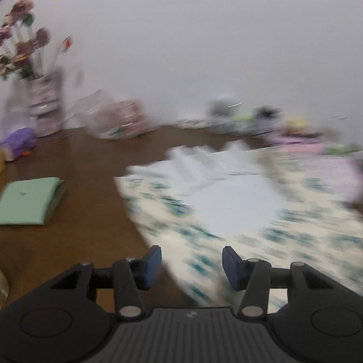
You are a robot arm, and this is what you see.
Prompt: Camera-wise, the surface at column 119, row 85 or the surface at column 58, row 231, which is closer?
Response: The surface at column 58, row 231, I think.

Prompt: whats closer to the camera the green folded cloth near column 26, row 201 or the surface at column 137, row 163
Response: Pretty sure it's the green folded cloth near column 26, row 201.

Prompt: Which one is closer to the lens, the surface at column 158, row 128 or the surface at column 122, row 154, in this image?
Response: The surface at column 122, row 154 is closer to the camera.

Prompt: What's the depth of the surface at column 254, row 128 in this frame? Report lengths in inches.
Response: Depth: 25.2 inches.

Prompt: How far off is the surface at column 92, row 288 from whoever took this picture? Report lengths in inches.
Response: Around 3.0 inches.

Prompt: What's the straight distance from the green folded cloth near column 26, row 201 over to the surface at column 254, row 128? Report lengths in inches.
Response: Close to 25.5 inches.

